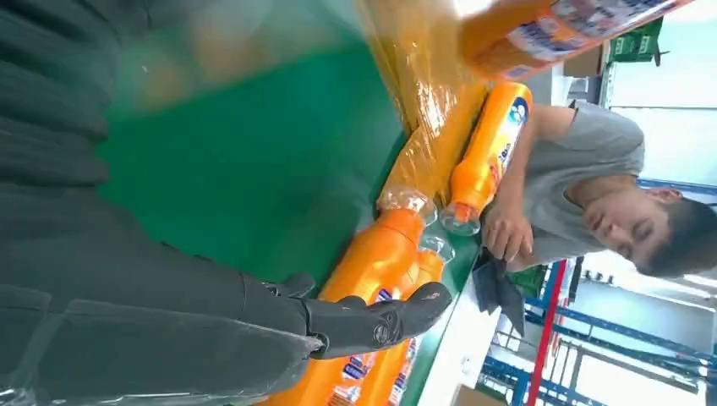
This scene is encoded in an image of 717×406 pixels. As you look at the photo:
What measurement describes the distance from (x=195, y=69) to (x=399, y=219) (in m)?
0.230

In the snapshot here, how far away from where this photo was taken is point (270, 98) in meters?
0.271

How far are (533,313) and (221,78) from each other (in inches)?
101.72

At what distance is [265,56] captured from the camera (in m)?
0.261

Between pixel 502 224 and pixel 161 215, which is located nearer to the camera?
pixel 161 215

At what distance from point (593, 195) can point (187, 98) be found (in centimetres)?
86.0

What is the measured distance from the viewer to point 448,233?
0.662 meters

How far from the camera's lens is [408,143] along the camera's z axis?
0.455 m

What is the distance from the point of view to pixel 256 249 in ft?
0.952

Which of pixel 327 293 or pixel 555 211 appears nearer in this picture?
pixel 327 293

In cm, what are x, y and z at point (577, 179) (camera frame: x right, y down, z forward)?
(50.9, -6.0, 84.3)

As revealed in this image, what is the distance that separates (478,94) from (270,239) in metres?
0.495

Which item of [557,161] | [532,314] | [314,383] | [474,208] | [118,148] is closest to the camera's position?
[118,148]

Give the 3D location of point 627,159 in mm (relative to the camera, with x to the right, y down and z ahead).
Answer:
(586, -101, 789)

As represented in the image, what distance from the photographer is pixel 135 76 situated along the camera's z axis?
0.193 metres

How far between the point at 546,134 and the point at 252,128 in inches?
29.87

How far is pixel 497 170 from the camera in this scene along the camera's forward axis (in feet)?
1.864

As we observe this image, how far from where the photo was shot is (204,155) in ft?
0.775

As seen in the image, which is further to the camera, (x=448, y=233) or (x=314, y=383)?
(x=448, y=233)

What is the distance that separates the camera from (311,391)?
288 mm

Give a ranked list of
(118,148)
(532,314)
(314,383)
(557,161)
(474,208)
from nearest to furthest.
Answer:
(118,148), (314,383), (474,208), (557,161), (532,314)

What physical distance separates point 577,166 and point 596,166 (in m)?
0.038

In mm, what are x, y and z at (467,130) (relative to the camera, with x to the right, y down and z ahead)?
(188, -130, 631)
